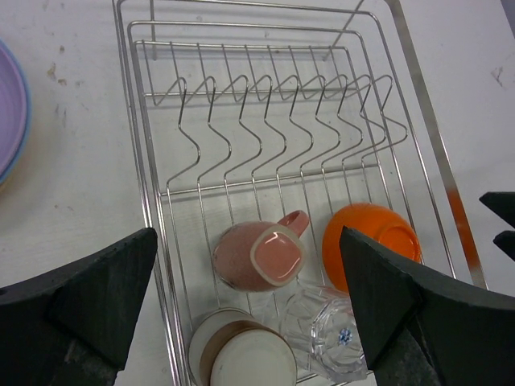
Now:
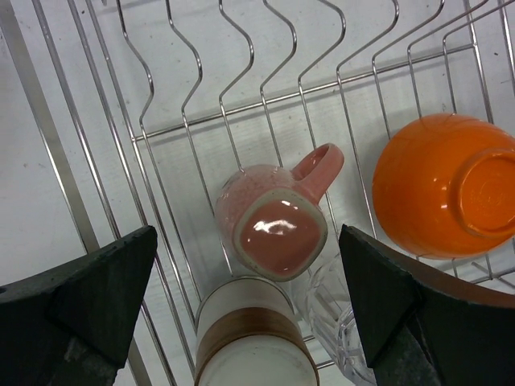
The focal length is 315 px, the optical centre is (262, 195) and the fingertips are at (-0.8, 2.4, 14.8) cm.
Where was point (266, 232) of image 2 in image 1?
[271, 251]
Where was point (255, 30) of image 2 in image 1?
[262, 136]
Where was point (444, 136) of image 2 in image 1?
[366, 213]
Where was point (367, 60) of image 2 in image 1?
[318, 165]
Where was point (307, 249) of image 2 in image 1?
[294, 265]
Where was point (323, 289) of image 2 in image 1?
[294, 311]
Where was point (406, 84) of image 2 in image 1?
[341, 183]
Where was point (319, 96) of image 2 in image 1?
[286, 183]
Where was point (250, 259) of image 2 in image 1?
[261, 268]
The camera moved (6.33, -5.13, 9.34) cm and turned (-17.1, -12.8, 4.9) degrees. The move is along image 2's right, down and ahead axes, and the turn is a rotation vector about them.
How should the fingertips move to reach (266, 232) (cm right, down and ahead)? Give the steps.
Match in image 1: (271, 251)
Lens distortion: small
Without the rotation = (271, 251) rotated by (17.1, 12.8, -4.9) degrees = (344, 152)
Shift in y = 152 - 232 = -80 px
Pixels from centre = 152 - 195 = -43 px
Depth = (focal length · move down - pixels from centre · move ahead) / shift = (315 · (-5.13) - (-43) · 9.34) / (-80) = (-1615.95 - (-401.62)) / (-80) = -1214.33 / (-80) = 15.2 cm
Right of the camera = (x - centre x) · depth / focal length = (266 - 262) · 15.2 / 315 = 0.2 cm
Down from the camera = (y - centre y) · depth / focal length = (232 - 195) · 15.2 / 315 = 1.8 cm
Offset = (right, down, depth) - fingertips = (0.2, 1.8, 15.2) - (-0.8, 2.4, 14.8) = (1.0, -0.6, 0.4) cm
Between the fingers? maybe
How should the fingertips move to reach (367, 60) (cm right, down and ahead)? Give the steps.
Match in image 1: (318, 165)
Lens distortion: small
Without the rotation = (318, 165) rotated by (17.1, 12.8, -4.9) degrees = (396, 49)
Shift in x = 396 - 367 = 29 px
Pixels from centre = 396 - 262 = 134 px
Depth = (focal length · move right - pixels from centre · move ahead) / shift = (315 · 6.33 - 134 · 9.34) / 29 = (1993.95 - 1251.56) / 29 = 742.39 / 29 = 25.6 cm
Right of the camera = (x - centre x) · depth / focal length = (367 - 262) · 25.6 / 315 = 8.5 cm
Down from the camera = (y - centre y) · depth / focal length = (60 - 195) · 25.6 / 315 = -11.0 cm
Offset = (right, down, depth) - fingertips = (8.5, -11.0, 25.6) - (-0.8, 2.4, 14.8) = (9.3, -13.4, 10.8) cm
Between the fingers? no
